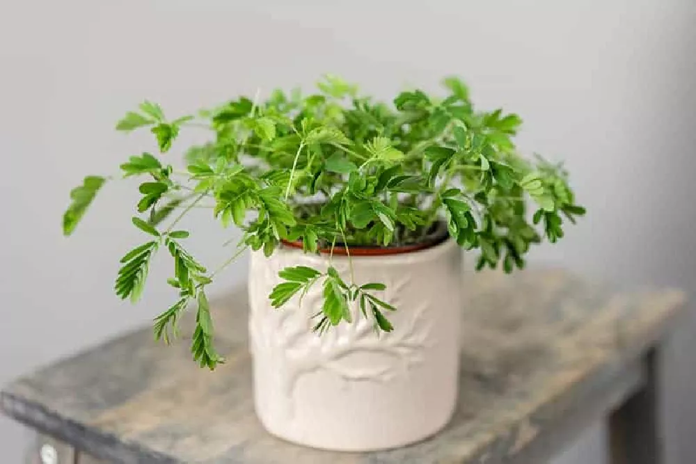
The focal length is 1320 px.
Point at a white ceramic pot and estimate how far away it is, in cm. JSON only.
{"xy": [358, 358], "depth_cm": 81.9}
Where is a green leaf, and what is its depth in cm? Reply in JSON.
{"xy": [81, 202], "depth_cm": 79.9}
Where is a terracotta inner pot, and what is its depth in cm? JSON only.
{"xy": [384, 250], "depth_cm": 81.6}
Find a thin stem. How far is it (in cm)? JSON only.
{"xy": [294, 170], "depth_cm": 75.7}
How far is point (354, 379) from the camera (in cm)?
82.3
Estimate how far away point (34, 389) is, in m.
0.92
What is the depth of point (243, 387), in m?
0.96
